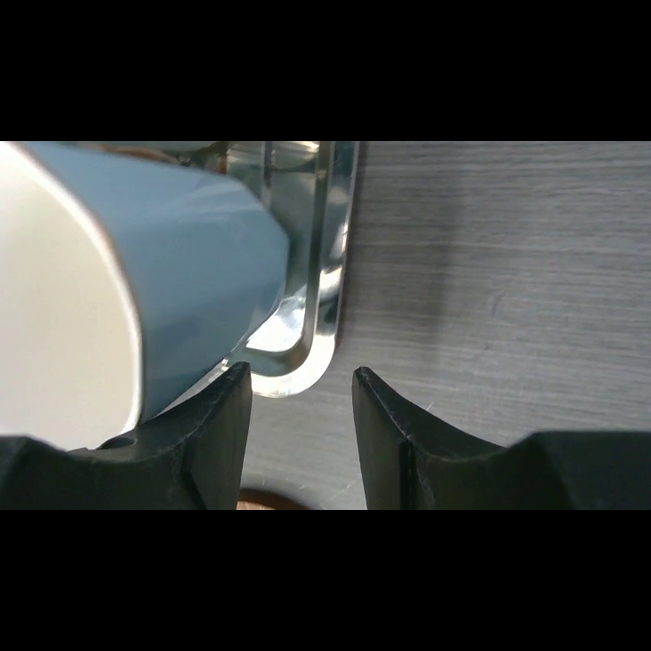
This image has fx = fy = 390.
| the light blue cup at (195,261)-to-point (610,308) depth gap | 49 millimeters |
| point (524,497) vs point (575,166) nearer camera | Point (524,497) |
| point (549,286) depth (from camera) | 154 millimeters |
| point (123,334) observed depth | 82 millimeters |
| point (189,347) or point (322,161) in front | Point (189,347) |
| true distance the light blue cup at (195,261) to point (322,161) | 85 millimeters |
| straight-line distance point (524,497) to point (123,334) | 79 millimeters |
